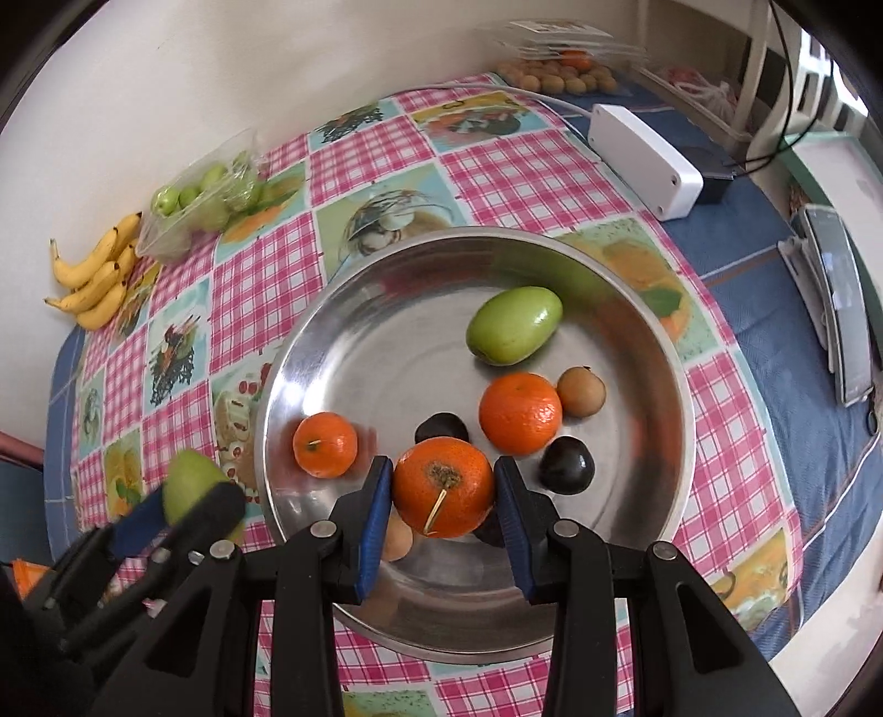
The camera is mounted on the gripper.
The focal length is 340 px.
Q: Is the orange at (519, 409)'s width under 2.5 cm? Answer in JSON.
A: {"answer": false}
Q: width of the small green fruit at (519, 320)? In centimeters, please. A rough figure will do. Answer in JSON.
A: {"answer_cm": 4}
